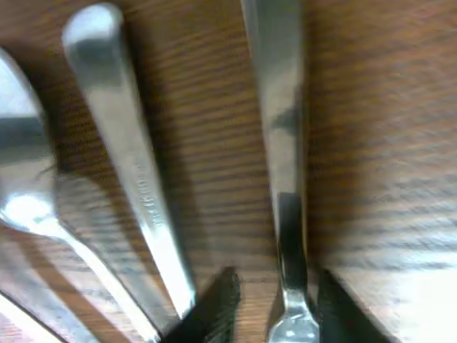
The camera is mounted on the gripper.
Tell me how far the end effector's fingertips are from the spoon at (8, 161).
Around 9.8 cm, I'd say.
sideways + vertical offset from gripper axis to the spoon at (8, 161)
It's 9.0 cm left and 3.0 cm up in the gripper's frame.
